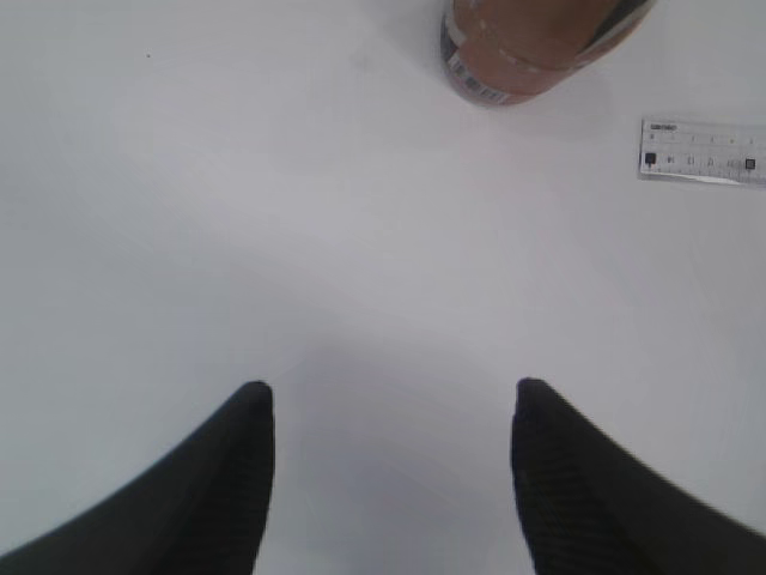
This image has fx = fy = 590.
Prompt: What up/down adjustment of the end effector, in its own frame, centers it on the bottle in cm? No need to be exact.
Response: Roughly 7 cm up.

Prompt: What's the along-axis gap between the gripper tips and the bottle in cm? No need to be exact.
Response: 12 cm.

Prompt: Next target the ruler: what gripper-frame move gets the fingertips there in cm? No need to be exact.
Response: Go 14 cm right, 2 cm up and 19 cm forward.

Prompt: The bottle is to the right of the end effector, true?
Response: Yep.

